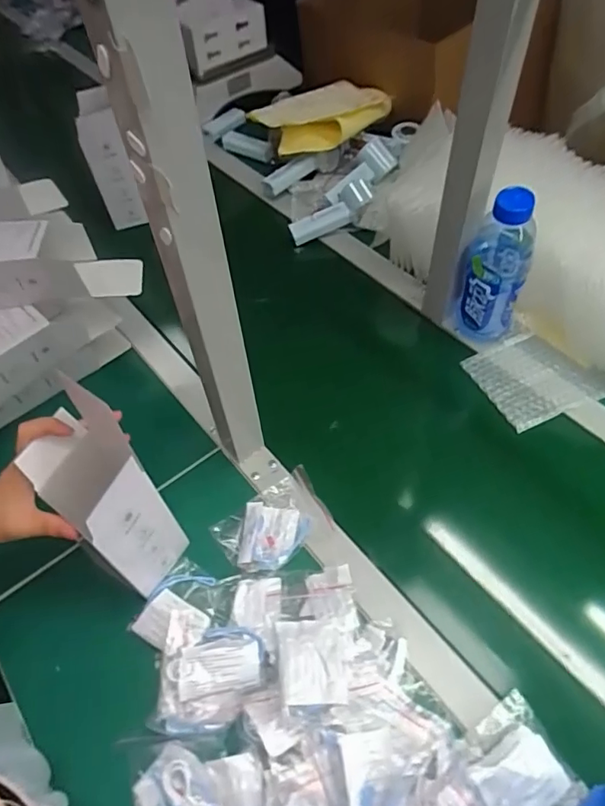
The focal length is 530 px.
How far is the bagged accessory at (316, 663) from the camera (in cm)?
44.9
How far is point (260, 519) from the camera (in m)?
0.56
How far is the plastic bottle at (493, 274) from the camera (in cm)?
63.8
